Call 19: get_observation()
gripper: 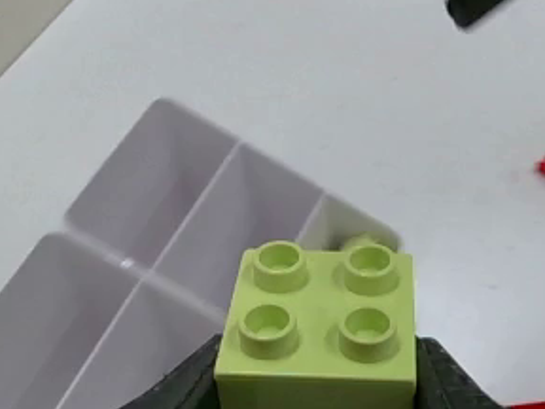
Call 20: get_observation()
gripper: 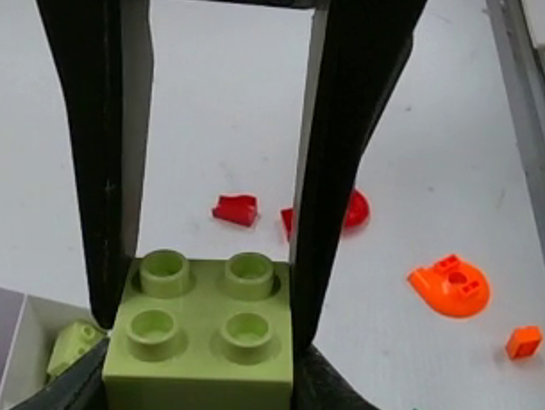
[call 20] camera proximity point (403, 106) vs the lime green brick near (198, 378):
the lime green brick near (198, 378)
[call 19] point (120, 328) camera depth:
36.0 centimetres
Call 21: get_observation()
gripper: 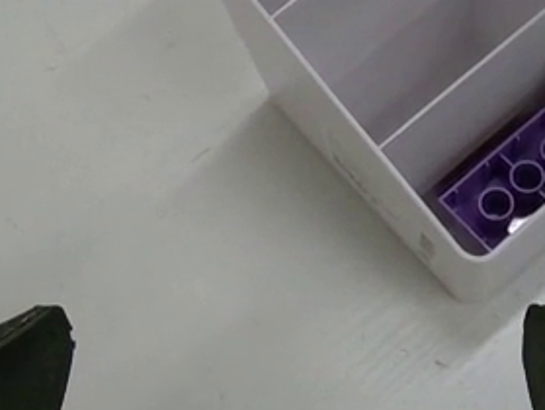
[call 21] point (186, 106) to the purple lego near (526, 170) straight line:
16.9 centimetres
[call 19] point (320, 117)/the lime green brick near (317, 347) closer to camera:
the lime green brick near (317, 347)
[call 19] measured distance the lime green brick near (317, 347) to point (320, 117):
46.6 centimetres
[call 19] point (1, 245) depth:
55.2 centimetres
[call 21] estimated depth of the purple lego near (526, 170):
28.8 centimetres
